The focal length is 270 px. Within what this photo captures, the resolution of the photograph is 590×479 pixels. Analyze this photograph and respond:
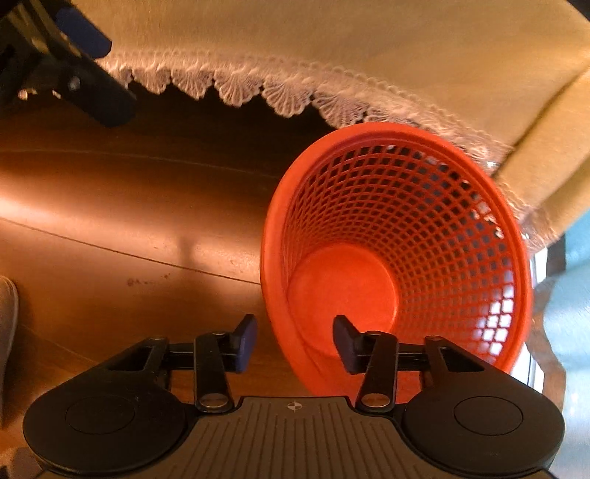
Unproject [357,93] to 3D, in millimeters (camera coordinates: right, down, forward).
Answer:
(118, -186, 254)

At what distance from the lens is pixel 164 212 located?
0.384 m

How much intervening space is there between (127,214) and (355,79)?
378mm

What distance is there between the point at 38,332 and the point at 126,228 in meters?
0.274

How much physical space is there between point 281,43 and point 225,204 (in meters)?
0.241

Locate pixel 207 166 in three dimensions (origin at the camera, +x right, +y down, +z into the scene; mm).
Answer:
(-79, -137, 402)

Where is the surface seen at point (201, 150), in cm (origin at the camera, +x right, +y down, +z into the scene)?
(-9.2, -16.6, 40.5)

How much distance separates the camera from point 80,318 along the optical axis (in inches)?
14.13

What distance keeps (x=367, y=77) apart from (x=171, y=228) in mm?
339

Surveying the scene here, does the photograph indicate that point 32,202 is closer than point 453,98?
No

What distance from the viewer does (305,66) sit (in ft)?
0.818

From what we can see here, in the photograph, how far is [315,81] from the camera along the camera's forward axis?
0.256 meters

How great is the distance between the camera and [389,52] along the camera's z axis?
0.198m

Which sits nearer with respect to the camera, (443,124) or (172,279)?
(443,124)

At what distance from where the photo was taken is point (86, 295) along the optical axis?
368 mm

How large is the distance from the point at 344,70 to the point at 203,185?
0.264m

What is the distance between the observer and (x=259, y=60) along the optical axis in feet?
0.831

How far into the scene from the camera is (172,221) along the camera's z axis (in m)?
0.381

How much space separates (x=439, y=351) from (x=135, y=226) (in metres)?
0.405

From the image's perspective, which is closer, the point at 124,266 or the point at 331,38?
the point at 331,38

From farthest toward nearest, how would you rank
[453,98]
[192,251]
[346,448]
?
[192,251] → [453,98] → [346,448]

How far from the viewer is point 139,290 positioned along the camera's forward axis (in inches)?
14.59

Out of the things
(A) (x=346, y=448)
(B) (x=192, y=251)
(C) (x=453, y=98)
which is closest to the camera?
(A) (x=346, y=448)
